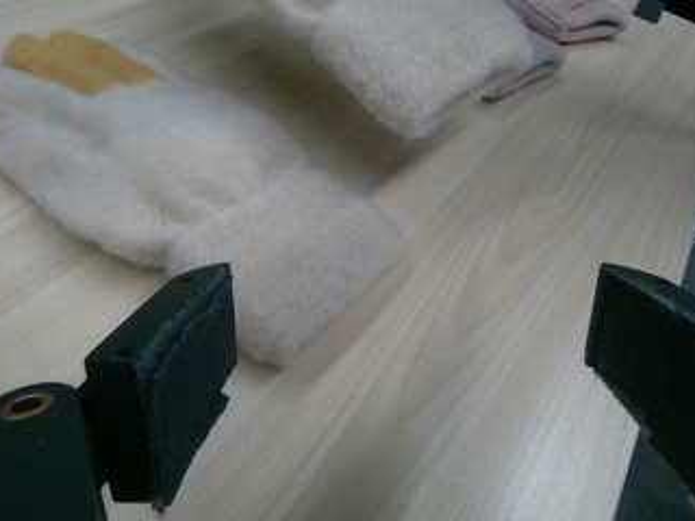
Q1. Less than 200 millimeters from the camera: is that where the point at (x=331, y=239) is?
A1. Yes.

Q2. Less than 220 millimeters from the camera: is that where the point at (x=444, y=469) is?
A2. Yes.

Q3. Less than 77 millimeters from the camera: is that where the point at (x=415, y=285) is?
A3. No.

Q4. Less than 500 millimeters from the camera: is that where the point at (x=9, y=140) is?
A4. Yes.

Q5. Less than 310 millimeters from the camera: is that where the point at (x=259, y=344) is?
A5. Yes.

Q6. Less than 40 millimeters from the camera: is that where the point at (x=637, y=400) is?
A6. No.

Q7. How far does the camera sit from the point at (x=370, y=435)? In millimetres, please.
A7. 145

